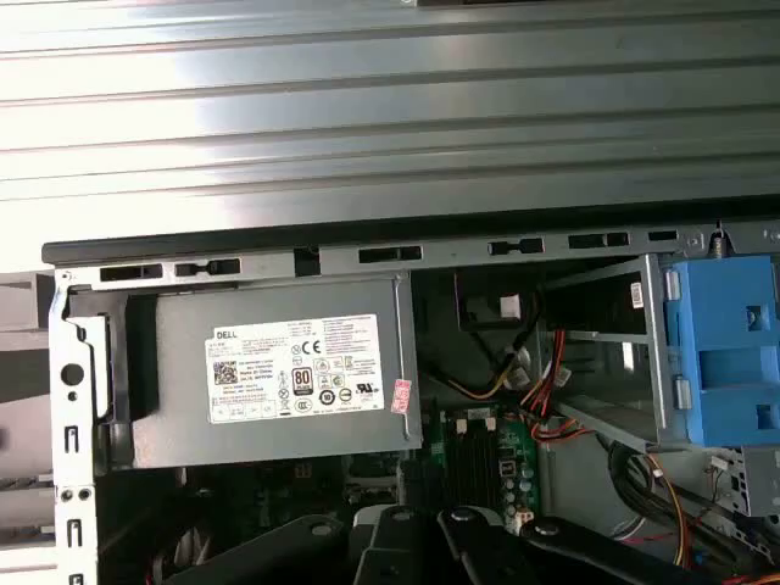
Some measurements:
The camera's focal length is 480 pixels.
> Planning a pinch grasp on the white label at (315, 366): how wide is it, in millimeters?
About 42 millimeters.
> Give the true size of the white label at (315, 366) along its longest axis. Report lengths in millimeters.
Approximately 76 millimeters.
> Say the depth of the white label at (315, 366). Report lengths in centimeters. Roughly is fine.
Approximately 21 centimeters.
